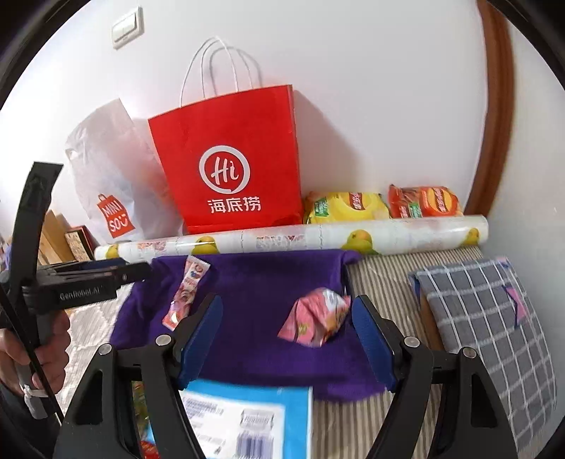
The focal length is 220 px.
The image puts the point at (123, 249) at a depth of 35.8 cm.
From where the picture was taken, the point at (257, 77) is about 30.3 cm away.
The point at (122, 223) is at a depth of 34.8 cm.
